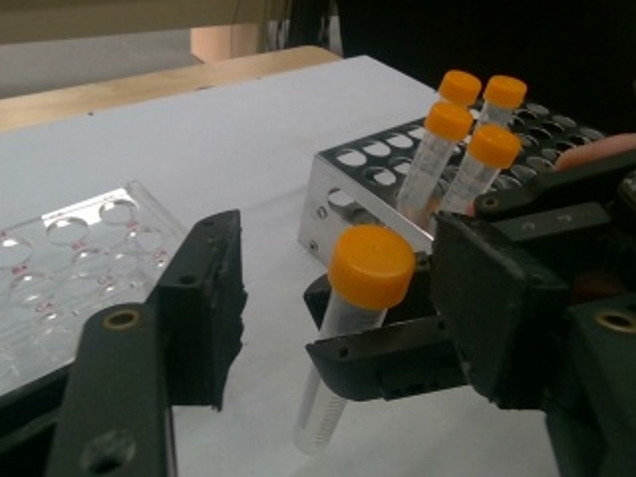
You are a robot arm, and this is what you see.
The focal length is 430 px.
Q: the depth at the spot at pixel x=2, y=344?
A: Close to 5.6 inches.
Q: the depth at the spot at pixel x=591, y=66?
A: Close to 36.4 inches.
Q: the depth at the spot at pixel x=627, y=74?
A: Close to 34.7 inches.
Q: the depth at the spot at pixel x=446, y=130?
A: Close to 8.3 inches.
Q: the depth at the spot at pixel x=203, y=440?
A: Close to 7.9 inches.
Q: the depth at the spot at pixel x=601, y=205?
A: Close to 5.4 inches.
